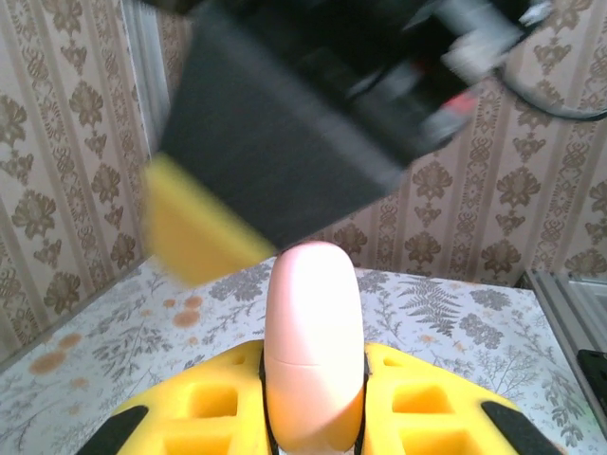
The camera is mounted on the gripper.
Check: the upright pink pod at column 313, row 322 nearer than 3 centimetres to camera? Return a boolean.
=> false
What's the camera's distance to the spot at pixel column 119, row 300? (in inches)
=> ~23.8 inches
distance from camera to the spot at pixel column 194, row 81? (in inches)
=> ~3.1 inches
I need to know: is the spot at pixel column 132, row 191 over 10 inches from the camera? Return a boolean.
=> true
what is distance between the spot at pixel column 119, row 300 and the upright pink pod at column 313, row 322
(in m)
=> ~0.628 metres
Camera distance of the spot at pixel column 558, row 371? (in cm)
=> ~46.5 centimetres
